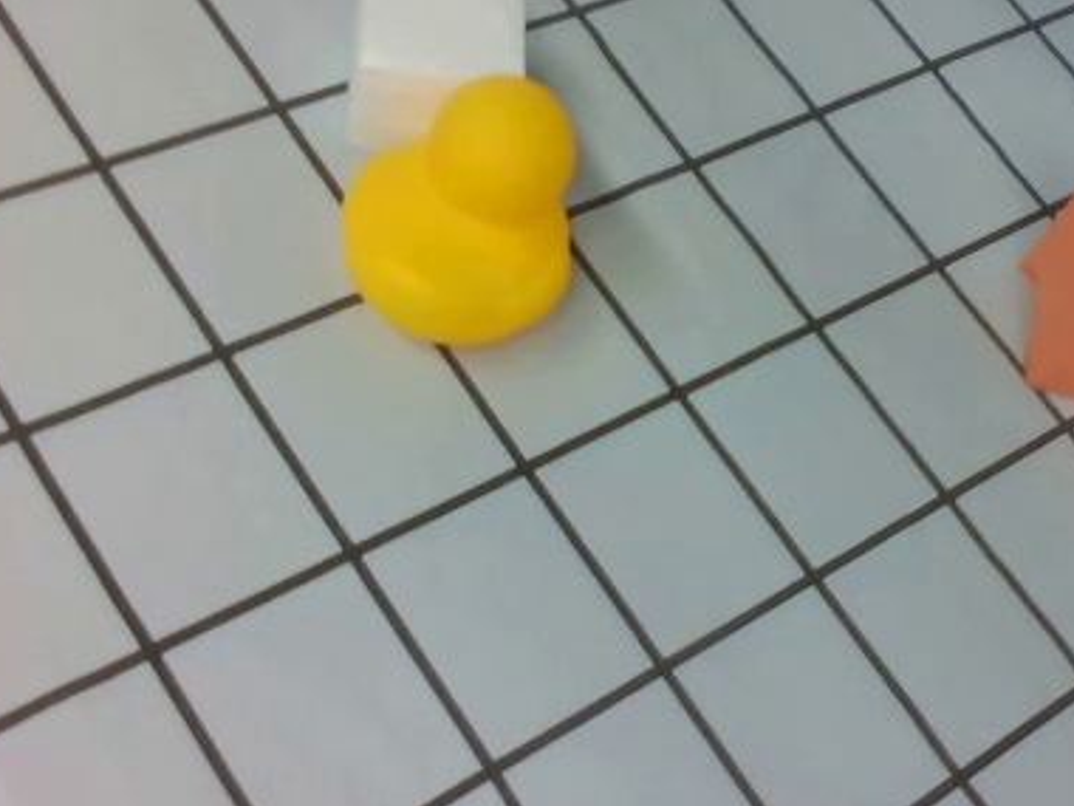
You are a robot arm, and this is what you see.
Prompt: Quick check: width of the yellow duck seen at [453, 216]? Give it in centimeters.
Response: About 4.3 cm, judging by the image.

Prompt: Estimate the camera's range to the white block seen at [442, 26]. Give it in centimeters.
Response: Its depth is about 35.4 cm.

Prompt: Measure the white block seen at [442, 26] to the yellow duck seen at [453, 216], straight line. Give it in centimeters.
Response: 4.6 cm

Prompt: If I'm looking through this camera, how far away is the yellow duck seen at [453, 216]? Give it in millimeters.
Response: Maybe 334 mm.

